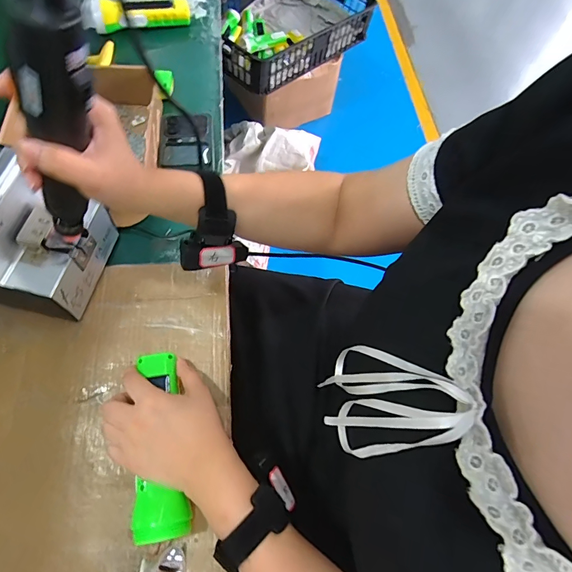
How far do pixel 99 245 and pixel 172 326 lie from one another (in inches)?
5.11

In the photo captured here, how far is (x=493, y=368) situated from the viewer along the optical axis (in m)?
0.212

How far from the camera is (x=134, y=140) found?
0.539 meters

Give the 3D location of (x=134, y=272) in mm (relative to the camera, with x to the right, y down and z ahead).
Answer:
(-191, -18, 467)

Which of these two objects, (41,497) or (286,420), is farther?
(286,420)

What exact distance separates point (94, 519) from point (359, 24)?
5.065ft

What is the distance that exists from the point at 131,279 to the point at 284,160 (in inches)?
36.90

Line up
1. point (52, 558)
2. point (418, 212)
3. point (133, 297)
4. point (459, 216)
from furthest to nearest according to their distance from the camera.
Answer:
point (133, 297)
point (52, 558)
point (418, 212)
point (459, 216)

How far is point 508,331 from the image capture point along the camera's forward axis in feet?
0.706

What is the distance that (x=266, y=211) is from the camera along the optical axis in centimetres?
37.1

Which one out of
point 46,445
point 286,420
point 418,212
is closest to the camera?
point 418,212

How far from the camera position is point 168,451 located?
338 mm

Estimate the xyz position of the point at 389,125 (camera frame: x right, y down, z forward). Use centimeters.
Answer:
(44.8, -70.1, 163.4)

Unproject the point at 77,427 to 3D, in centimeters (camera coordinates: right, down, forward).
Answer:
(-21.8, 14.6, 39.5)

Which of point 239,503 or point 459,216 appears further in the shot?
point 239,503

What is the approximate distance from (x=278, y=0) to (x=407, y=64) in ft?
2.352

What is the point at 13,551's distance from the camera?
0.349 metres

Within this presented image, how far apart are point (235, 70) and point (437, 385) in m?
1.265

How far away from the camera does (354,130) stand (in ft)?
5.233

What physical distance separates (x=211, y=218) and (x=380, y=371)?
201mm

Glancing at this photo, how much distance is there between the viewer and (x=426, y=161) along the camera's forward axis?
0.303 meters

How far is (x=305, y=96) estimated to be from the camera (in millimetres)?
1432
